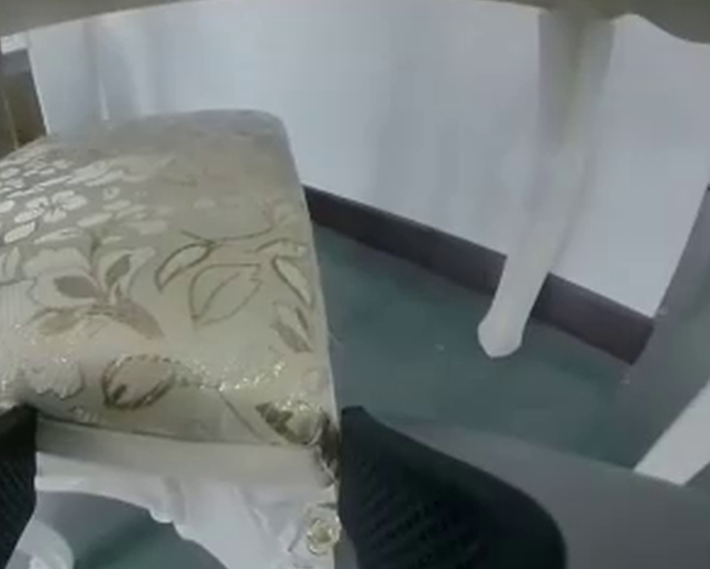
Locate a stool with one point. (x=113, y=277)
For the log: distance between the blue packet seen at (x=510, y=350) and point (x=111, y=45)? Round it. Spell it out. not in the image
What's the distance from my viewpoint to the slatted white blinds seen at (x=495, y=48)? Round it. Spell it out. no slatted white blinds in view
